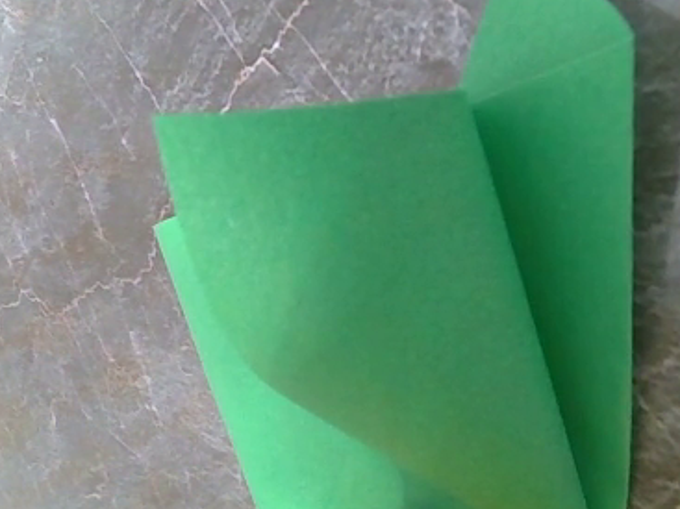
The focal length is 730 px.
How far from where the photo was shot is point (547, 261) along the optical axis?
2.60 inches

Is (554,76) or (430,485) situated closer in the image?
(554,76)

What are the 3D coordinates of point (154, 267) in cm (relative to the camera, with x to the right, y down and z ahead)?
(-2.9, 0.2, 11.7)

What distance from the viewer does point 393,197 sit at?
6.4 centimetres

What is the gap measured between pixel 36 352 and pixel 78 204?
0.048 m

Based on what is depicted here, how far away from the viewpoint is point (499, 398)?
69 mm

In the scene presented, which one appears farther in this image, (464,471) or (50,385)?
(50,385)

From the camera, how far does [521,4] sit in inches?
2.45

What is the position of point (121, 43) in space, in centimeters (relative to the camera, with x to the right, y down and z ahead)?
(-3.0, -3.0, 10.7)

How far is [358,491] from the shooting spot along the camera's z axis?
9.3 cm

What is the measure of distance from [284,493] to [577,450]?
0.051 meters

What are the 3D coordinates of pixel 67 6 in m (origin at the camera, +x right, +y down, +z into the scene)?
(-0.040, -0.037, 0.114)

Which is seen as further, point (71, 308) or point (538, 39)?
point (71, 308)

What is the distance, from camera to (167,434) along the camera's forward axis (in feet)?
0.428

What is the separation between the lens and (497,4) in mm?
64

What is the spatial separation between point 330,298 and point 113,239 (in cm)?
6.5

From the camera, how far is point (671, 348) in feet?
0.200

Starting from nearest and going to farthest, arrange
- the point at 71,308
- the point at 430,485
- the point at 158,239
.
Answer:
1. the point at 430,485
2. the point at 158,239
3. the point at 71,308

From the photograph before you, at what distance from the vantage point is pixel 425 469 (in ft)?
0.256

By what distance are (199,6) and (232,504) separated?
0.078m

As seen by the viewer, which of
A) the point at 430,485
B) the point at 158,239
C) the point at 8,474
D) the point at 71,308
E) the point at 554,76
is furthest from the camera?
the point at 8,474
